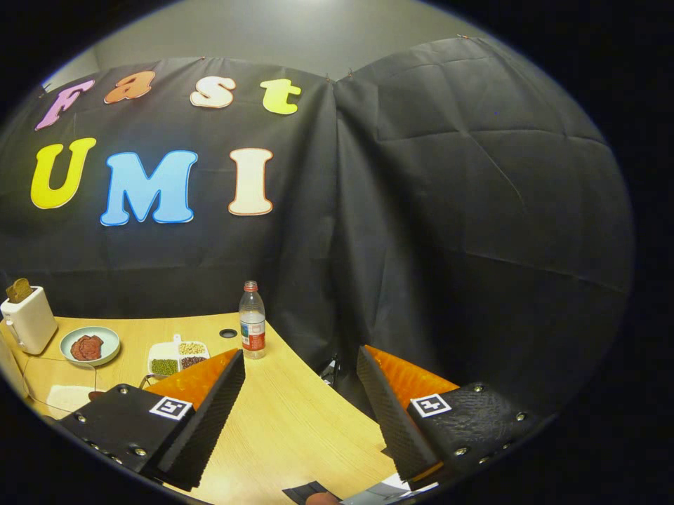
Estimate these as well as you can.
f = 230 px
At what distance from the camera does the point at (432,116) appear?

Around 537 millimeters.

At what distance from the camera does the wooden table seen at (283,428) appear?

Around 266 millimeters.

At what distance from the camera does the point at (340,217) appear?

Around 785 millimeters.

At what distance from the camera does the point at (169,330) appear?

Around 499 millimeters.

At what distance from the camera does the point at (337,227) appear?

Around 802 millimeters.

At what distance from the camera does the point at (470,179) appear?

Around 499 millimeters.

